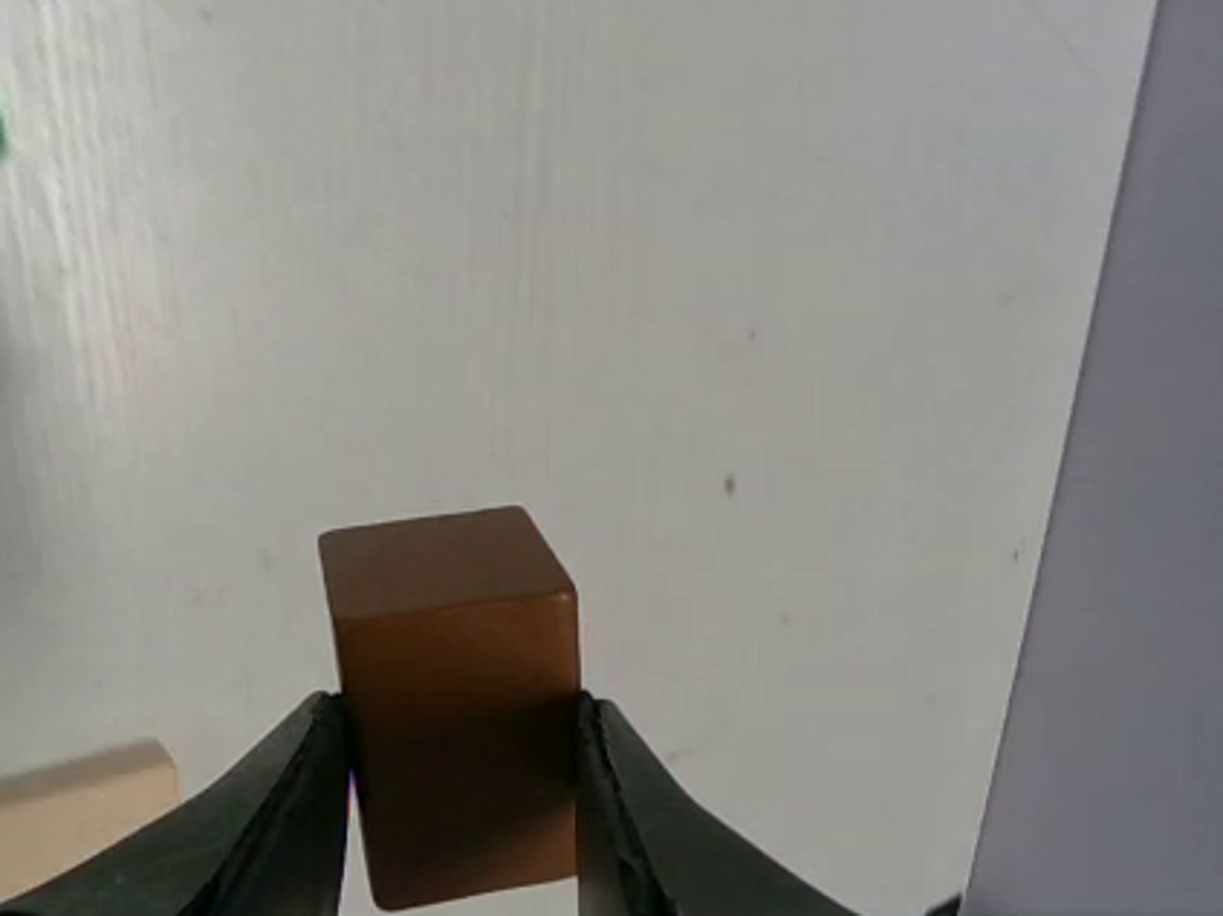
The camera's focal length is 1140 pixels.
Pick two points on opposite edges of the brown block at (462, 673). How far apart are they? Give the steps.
True span ~ 5.1 cm
Edge pixels: (439, 518), (494, 887)
Apparent span = sqrt((494 - 439)**2 + (887 - 518)**2) = 373 px
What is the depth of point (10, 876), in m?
0.302
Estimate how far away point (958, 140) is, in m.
0.428
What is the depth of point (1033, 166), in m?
0.458
